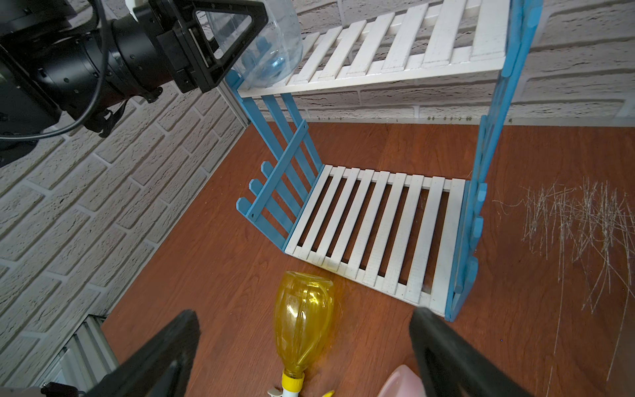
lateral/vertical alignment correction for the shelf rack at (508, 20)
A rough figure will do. 15 centimetres right; 12 centimetres up
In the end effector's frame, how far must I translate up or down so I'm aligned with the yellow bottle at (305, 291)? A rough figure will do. 17 centimetres down
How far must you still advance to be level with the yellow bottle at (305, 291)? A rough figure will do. 16 centimetres
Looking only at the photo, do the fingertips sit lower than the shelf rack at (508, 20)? yes
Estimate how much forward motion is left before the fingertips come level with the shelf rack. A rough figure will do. 14 centimetres
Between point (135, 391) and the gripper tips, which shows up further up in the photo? the gripper tips
